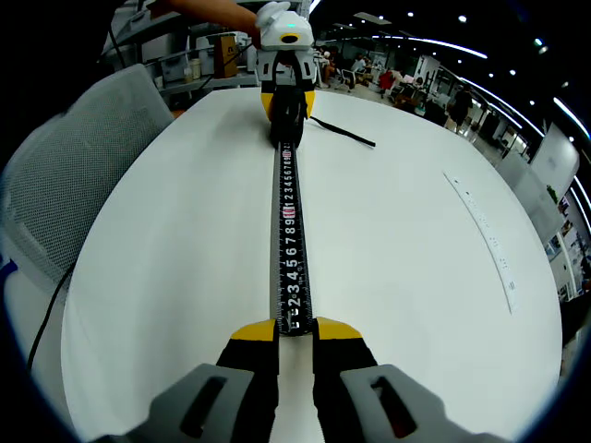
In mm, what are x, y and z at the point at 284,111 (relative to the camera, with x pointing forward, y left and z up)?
(228, 22, 158)

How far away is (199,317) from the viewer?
121 mm

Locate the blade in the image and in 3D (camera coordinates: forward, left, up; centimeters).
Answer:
(291,240), at (16.0, 0.8, -1.0)

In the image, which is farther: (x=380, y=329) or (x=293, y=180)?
(x=293, y=180)

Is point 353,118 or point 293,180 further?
point 353,118

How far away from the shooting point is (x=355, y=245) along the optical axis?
7.05 inches

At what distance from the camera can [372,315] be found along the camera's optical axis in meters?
0.14

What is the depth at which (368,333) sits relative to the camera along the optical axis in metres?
0.13

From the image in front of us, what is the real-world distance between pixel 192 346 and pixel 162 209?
0.485ft

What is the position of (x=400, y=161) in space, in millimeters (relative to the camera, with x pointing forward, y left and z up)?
(300, -176, 118)

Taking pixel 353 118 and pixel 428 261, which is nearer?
pixel 428 261

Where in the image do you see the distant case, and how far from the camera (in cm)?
(284, 105), 22.6 cm

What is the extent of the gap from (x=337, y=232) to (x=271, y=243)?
6.4 cm

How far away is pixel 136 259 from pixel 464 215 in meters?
0.45

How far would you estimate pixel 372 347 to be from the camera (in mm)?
123

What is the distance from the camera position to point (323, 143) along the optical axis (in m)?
0.29

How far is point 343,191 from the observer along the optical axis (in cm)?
22.5

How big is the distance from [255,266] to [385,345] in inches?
4.90

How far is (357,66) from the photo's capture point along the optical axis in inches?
140.96
